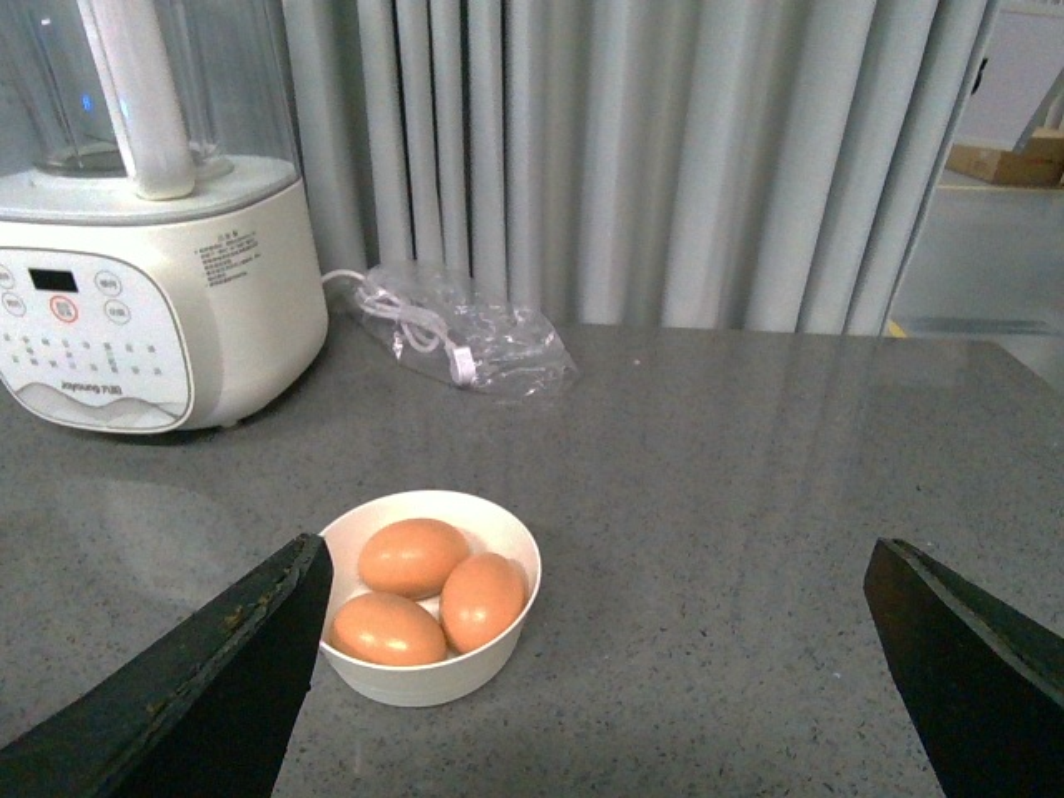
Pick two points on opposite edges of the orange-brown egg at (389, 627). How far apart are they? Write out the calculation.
Actual span ≈ 3.3 cm
Edge pixels: (386, 664), (392, 595)
Span in pixels = √((392 − 386)² + (664 − 595)²) = 69 px
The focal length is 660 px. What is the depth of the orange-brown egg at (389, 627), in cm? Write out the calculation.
Distance = focal length × actual span ÷ span in pixels = 660 × 3.3 ÷ 69 = 31.6 cm
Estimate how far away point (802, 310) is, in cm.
71.5
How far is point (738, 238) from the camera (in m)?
0.69
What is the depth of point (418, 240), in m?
0.70
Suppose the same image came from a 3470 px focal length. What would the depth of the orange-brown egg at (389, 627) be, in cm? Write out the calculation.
Distance = focal length × actual span ÷ span in pixels = 3470 × 3.3 ÷ 69 = 166.0 cm
